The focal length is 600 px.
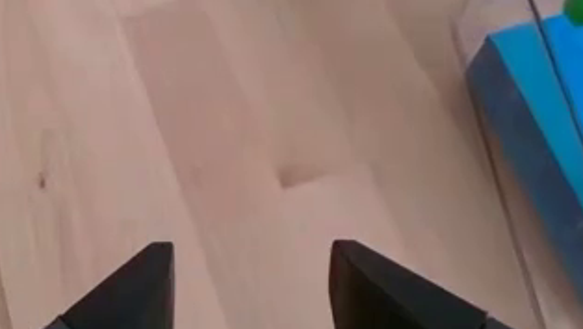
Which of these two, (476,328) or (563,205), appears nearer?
(476,328)

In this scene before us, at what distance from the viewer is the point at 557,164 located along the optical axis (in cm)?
27.1

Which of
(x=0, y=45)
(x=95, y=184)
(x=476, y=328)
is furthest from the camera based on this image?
(x=0, y=45)

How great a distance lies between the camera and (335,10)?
1.125ft

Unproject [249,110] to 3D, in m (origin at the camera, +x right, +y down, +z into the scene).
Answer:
(-0.023, -0.028, 0.313)

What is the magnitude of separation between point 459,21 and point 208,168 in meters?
0.161

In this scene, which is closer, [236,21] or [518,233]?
[518,233]

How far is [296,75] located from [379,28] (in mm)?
55

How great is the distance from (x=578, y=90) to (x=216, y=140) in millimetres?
167

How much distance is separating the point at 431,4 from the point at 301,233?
0.153 metres

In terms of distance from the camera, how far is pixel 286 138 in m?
0.308

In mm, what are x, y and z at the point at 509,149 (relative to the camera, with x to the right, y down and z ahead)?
(103, -7, 304)

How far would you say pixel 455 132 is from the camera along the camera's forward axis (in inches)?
12.37

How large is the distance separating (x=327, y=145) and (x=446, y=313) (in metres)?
0.229

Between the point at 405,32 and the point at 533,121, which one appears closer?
the point at 533,121

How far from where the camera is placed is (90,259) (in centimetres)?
27.6

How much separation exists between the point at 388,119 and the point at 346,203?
0.052 meters

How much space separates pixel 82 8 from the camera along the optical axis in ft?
1.100

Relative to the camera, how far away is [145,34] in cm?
33.0

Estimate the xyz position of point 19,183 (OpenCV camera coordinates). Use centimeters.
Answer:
(-13.9, 0.9, 29.0)

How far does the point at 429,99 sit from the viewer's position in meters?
0.322

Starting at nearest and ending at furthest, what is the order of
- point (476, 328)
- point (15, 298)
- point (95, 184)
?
1. point (476, 328)
2. point (15, 298)
3. point (95, 184)

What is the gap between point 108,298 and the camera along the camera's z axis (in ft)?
0.249
